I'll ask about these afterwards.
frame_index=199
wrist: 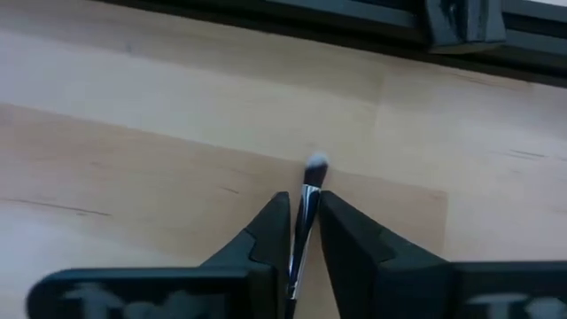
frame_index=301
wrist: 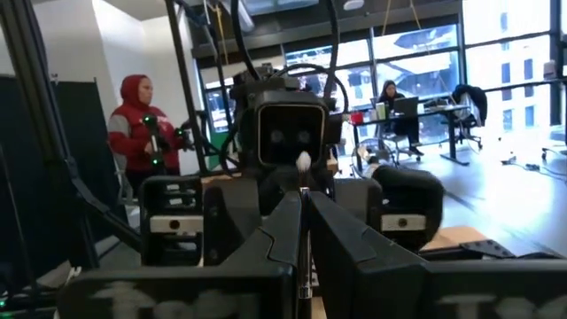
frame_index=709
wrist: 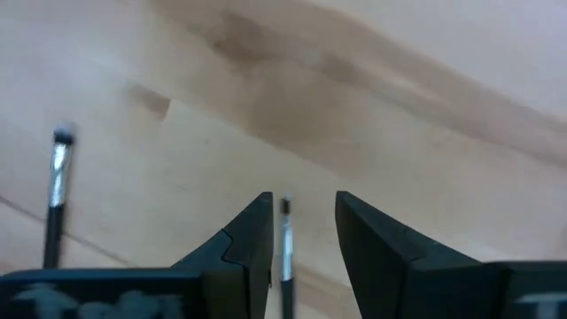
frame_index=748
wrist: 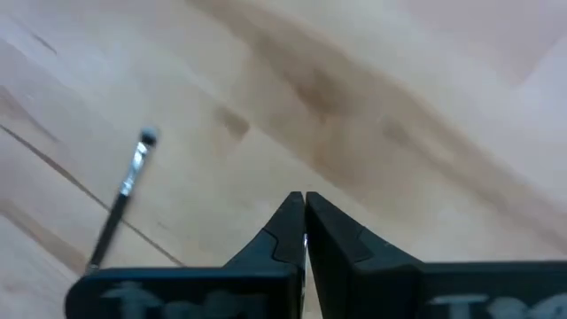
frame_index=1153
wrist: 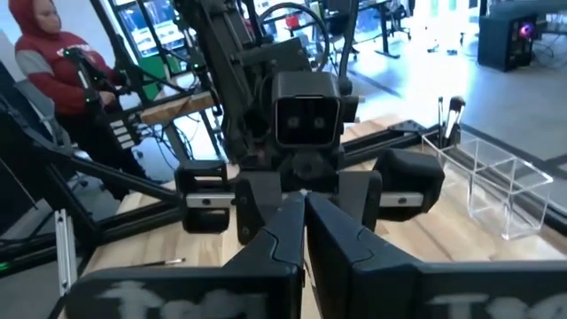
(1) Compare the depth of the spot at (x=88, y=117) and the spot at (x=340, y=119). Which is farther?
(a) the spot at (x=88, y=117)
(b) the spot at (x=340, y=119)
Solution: (a)
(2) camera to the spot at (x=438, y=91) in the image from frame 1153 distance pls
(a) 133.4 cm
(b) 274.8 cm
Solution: (b)
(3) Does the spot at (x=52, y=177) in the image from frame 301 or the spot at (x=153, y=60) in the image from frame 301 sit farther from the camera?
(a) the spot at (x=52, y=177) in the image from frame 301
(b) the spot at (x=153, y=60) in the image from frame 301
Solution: (b)
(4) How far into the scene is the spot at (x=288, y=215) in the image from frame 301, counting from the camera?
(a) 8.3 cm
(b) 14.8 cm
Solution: (a)
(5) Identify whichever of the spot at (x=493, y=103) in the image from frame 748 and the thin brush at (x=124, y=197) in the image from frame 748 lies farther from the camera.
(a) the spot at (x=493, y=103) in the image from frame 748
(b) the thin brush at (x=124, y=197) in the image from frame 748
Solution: (b)
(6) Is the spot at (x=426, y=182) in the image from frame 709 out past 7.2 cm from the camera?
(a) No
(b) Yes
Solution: (b)
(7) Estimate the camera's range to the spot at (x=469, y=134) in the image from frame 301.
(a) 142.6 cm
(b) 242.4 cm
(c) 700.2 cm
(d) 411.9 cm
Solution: (d)
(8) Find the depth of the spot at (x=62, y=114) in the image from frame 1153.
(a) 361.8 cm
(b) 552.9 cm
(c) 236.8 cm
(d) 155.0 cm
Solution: (d)
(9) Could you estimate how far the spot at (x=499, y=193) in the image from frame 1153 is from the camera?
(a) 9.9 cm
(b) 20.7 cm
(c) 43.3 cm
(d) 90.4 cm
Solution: (c)
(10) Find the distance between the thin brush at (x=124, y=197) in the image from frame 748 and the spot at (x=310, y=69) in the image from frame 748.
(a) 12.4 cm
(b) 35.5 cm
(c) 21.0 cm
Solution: (a)
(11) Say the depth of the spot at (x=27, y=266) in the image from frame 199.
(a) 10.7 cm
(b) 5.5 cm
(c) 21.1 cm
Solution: (a)
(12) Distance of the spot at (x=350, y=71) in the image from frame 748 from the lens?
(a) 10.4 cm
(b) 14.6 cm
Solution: (b)
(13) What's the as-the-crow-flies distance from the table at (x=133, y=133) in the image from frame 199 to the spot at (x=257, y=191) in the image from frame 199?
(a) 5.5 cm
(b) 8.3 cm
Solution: (a)
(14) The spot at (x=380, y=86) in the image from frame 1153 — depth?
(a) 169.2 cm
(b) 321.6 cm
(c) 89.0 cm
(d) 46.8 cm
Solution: (b)
